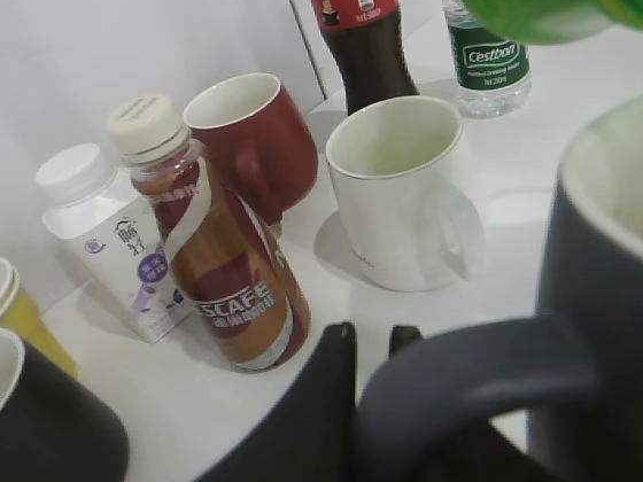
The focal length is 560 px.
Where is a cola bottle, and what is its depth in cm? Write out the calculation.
Position in the image: (358, 28)
Edge pixels: (323, 37), (399, 14)
Span in the image = √((399 − 323)² + (37 − 14)²) = 79 px
Physical span ≈ 5.7 cm
Distance = focal length × physical span / span in the image = 560 × 5.7 / 79 = 40.4 cm
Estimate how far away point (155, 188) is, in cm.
25.7
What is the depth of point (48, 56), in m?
0.383
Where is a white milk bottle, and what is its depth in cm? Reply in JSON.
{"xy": [100, 234], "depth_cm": 32.1}
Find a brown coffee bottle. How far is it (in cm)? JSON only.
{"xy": [214, 247], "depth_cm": 27.5}
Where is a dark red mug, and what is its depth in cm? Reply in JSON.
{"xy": [250, 137], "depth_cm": 39.9}
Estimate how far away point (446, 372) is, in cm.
7.1
